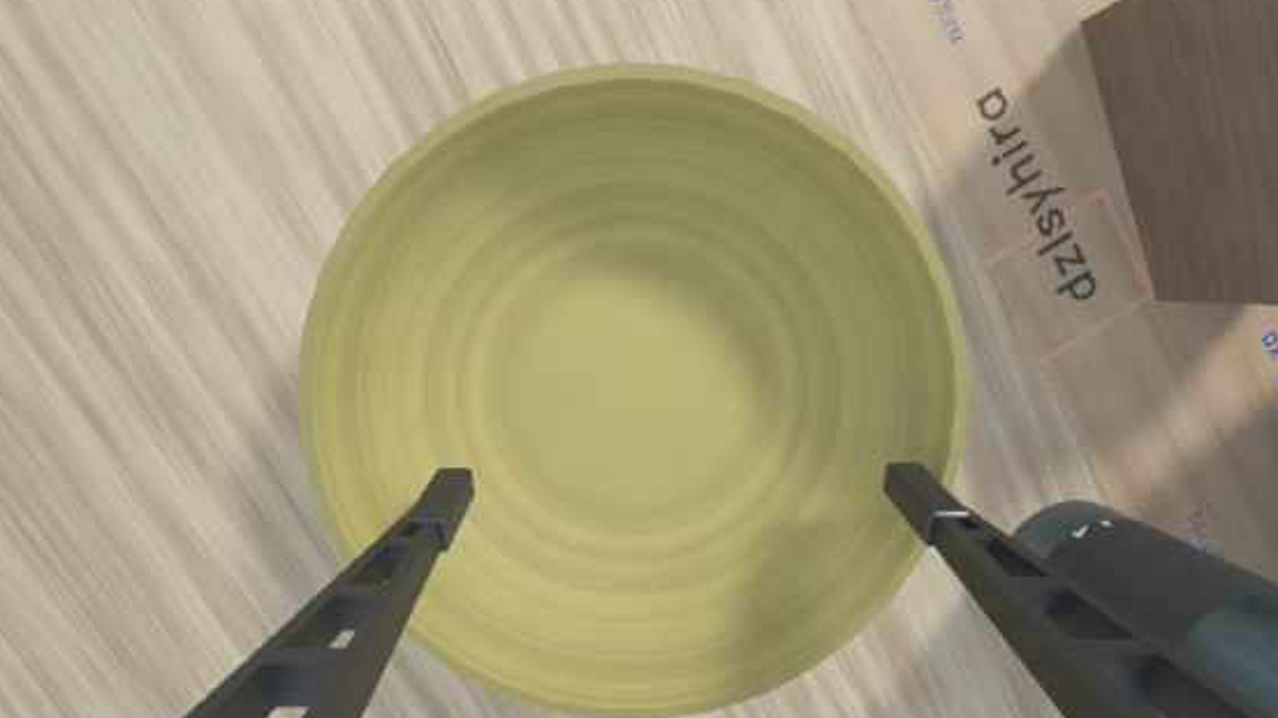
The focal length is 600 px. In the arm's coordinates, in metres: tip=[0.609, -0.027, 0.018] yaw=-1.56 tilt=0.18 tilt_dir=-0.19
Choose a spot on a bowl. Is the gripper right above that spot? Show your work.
Bowl: at (635, 385)
Where the gripper would land: (667, 446)
Gap right in the picture ≈ -0.009 m
Gap up in the picture ≈ 0.017 m
Picture right, in the arm's axes = (cos(yaw), sin(yaw)) = (cos(-1.56), sin(-1.56)) = (0.011, -1.000)
Picture up, in the arm's axes = (-sin(yaw), cos(yaw)) = (1.000, 0.011)
Move = gap right × picture right + gap up × picture up = -0.009 × (0.011, -1.000) + 0.017 × (1.000, 0.011) = (0.017, 0.009) m
Goal = tip + move = (0.609, -0.027) + (0.017, 0.009) = (0.626, -0.018) m
Length of the move = √(0.017² + 0.009²) = 0.019 m
Lined up (within 0.02 m)? 0.019 < 0.02, so yes
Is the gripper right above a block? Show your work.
Block: at (1246, 130)
Where the gripper would land: (667, 446)
Gap right in the picture ≈ 0.124 m
Gap up in the picture ≈ 0.076 m
Picture right, in the arm's axes = (cos(yaw), sin(yaw)) = (cos(-1.56), sin(-1.56)) = (0.011, -1.000)
Picture up, in the arm's axes = (-sin(yaw), cos(yaw)) = (1.000, 0.011)
Move = gap right × picture right + gap up × picture up = 0.124 × (0.011, -1.000) + 0.076 × (1.000, 0.011) = (0.077, -0.123) m
Goal = tip + move = (0.609, -0.027) + (0.077, -0.123) = (0.686, -0.150) m
Length of the move = √(0.077² + (-0.123)²) = 0.145 m
Lined up (within 0.02 m)? 0.145 ≥ 0.02, so no
